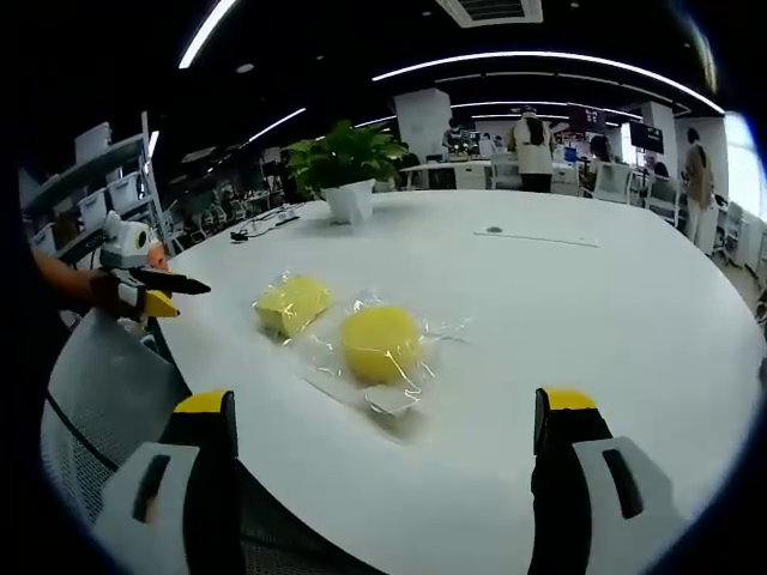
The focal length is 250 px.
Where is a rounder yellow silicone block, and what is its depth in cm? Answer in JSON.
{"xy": [379, 336], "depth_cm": 23.0}
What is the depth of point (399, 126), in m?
4.981
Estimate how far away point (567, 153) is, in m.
2.771
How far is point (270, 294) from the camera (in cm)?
34.4
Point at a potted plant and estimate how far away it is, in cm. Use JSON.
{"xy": [337, 167], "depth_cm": 68.6}
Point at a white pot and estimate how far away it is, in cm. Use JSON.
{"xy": [350, 203], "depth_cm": 74.6}
